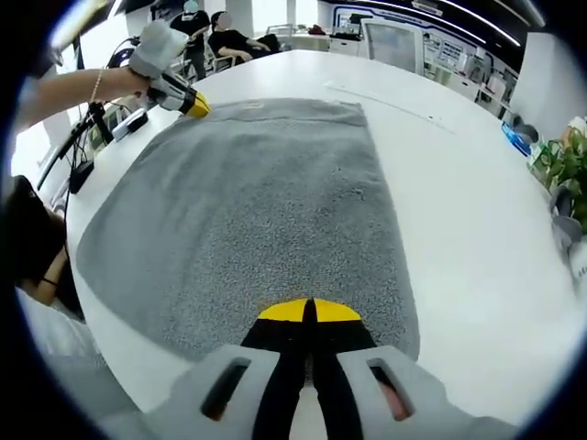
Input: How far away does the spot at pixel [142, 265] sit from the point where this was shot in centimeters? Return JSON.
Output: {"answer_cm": 12}
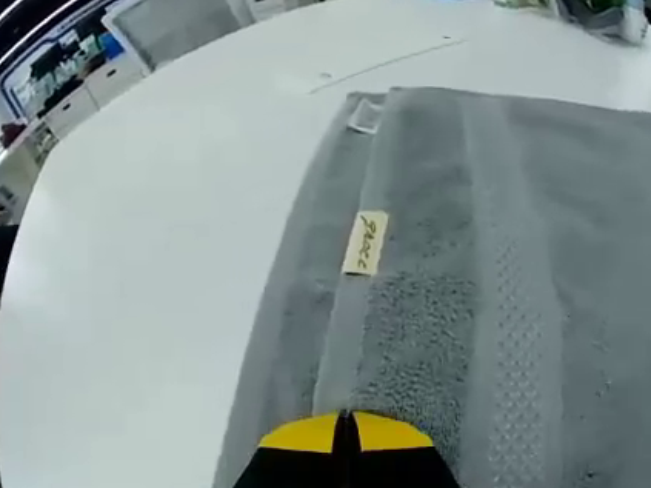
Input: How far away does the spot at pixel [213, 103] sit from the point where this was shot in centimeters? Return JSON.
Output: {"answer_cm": 37}
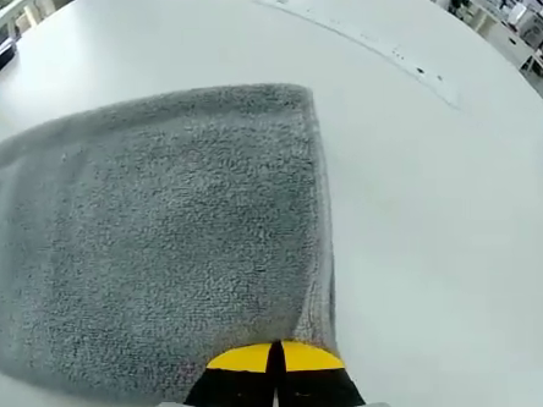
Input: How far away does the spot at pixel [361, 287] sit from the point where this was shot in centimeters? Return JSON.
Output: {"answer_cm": 13}
